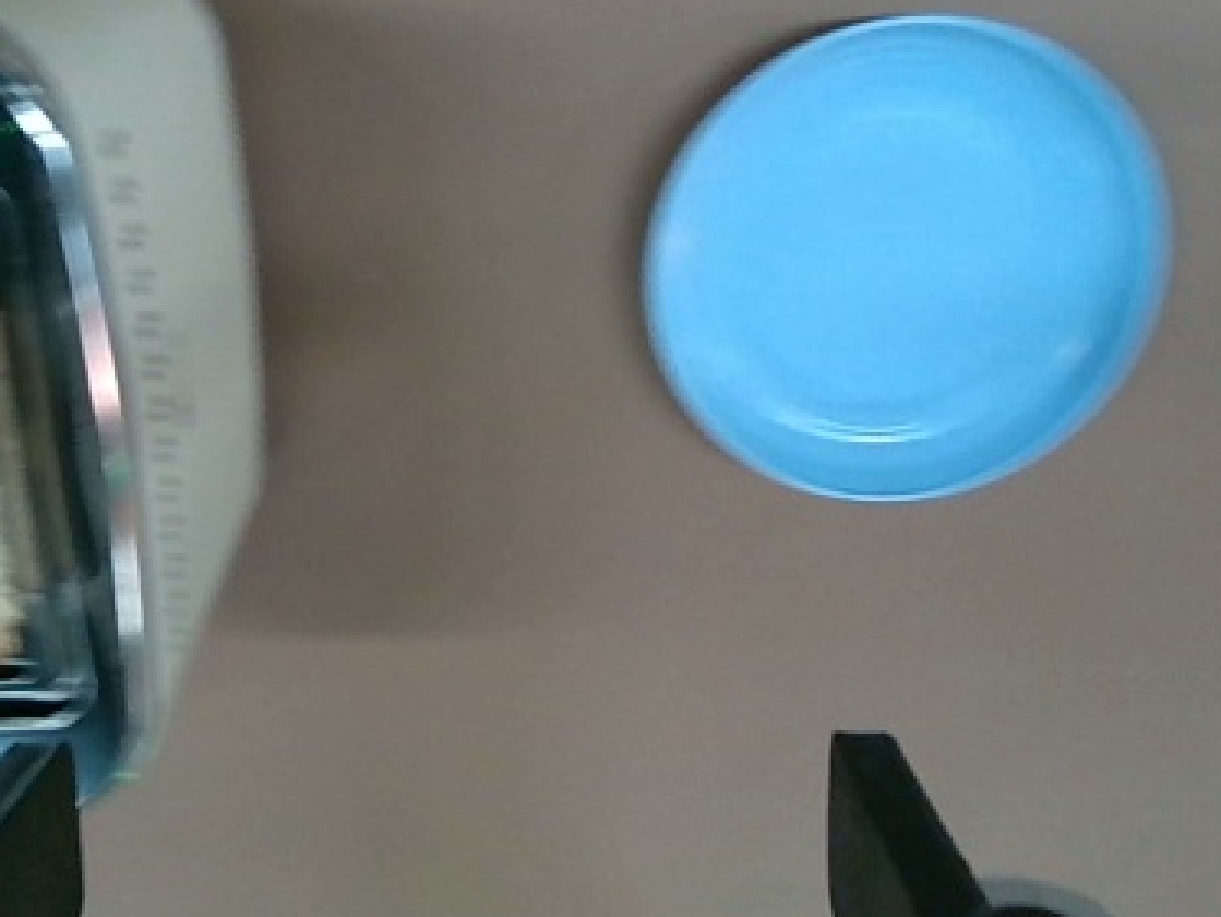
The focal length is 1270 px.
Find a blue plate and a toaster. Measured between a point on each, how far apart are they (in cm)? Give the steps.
Blue plate: at (908, 257), depth: about 50.7 cm
Toaster: at (14, 109), depth: about 30.9 cm
Difference across the image: about 27.7 cm
Depth difference = 50.7 - 30.9 = 19.8 cm
Straight-line distance = sqrt(difference across the image^2 + depth difference^2) = sqrt(27.7^2 + 19.8^2) = 34.0 cm
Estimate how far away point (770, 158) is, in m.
0.491
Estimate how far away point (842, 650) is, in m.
0.574
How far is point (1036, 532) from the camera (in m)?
0.557
